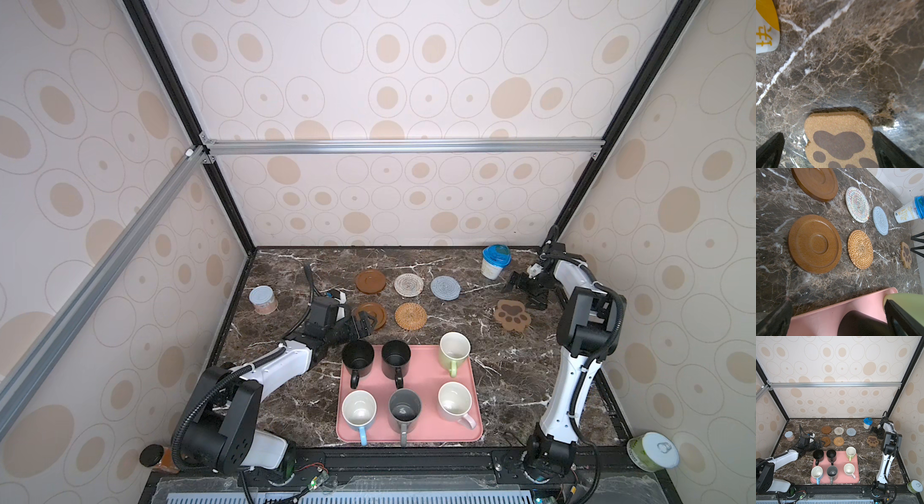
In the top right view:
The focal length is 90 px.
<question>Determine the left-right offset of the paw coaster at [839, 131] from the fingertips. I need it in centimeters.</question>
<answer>right 1.5 cm</answer>
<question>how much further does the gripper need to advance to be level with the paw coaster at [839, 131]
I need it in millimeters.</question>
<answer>around 16 mm</answer>
